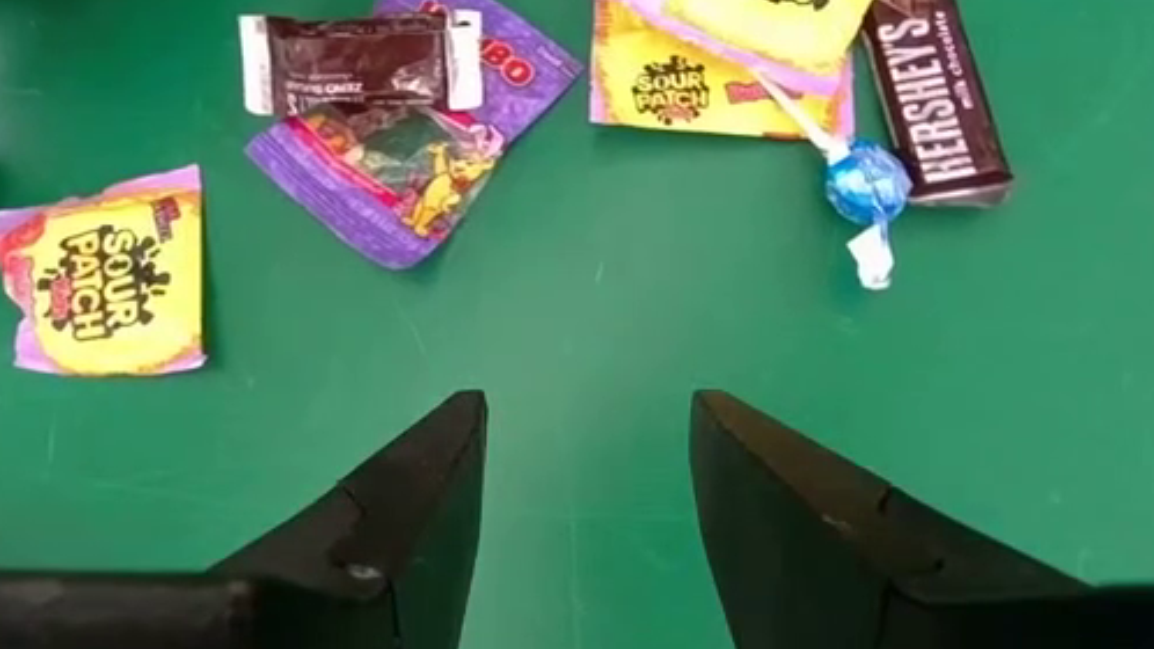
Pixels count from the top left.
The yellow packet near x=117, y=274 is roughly 62 mm across.
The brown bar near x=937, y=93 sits 216 mm from the camera.
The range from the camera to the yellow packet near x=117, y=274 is 248 mm.
